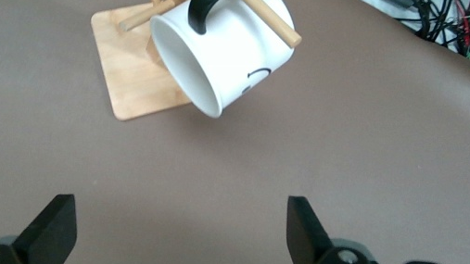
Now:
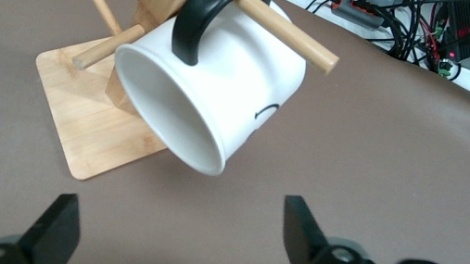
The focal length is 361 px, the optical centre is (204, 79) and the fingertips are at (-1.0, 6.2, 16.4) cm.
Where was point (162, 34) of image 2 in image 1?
[182, 10]
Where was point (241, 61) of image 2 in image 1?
[240, 34]
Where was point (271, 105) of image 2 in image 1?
[262, 68]
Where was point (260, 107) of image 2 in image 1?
[252, 69]
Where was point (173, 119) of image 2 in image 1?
[192, 75]
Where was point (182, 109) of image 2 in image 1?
[199, 67]
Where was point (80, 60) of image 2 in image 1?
[124, 24]
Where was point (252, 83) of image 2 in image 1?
[247, 51]
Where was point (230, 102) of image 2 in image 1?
[228, 64]
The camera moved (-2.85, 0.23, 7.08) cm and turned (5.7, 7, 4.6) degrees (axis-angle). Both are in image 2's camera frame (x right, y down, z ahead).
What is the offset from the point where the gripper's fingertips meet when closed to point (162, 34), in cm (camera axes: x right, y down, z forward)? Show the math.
Same point in image 1: (182, 10)
Lens distortion: small
Corrected for the turn = (182, 10) rotated by (-5.7, -7, -4.6) degrees = (134, 50)
Parallax in x = 134 - 162 = -28 px
Pixels from centre = 134 - 204 = -70 px
Depth = (focal length · move right - pixels from centre · move ahead) / parallax = (361 · (-2.85) - (-70) · 7.08) / (-28) = (-1028.85 - (-495.6)) / (-28) = -533.25 / (-28) = 19.0 cm
Right of the camera = (x - centre x) · depth / focal length = (162 - 204) · 19.0 / 361 = -2.2 cm
Down from the camera = (y - centre y) · depth / focal length = (34 - 79) · 19.0 / 361 = -2.4 cm
Offset = (right, down, depth) - fingertips = (-2.2, -2.4, 19.0) - (-1.0, 6.2, 16.4) = (-1.2, -8.6, 2.6) cm
Between the fingers? no
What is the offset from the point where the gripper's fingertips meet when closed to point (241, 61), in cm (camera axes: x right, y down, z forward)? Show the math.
Same point in image 1: (240, 34)
Lens distortion: small
Corrected for the turn = (240, 34) rotated by (-5.7, -7, -4.6) degrees = (193, 69)
Parallax in x = 193 - 241 = -48 px
Pixels from centre = 193 - 204 = -11 px
Depth = (focal length · move right - pixels from centre · move ahead) / parallax = (361 · (-2.85) - (-11) · 7.08) / (-48) = (-1028.85 - (-77.88)) / (-48) = -950.97 / (-48) = 19.8 cm
Right of the camera = (x - centre x) · depth / focal length = (241 - 204) · 19.8 / 361 = 2.0 cm
Down from the camera = (y - centre y) · depth / focal length = (61 - 79) · 19.8 / 361 = -1.0 cm
Offset = (right, down, depth) - fingertips = (2.0, -1.0, 19.8) - (-1.0, 6.2, 16.4) = (3.0, -7.2, 3.4) cm
Between the fingers? no
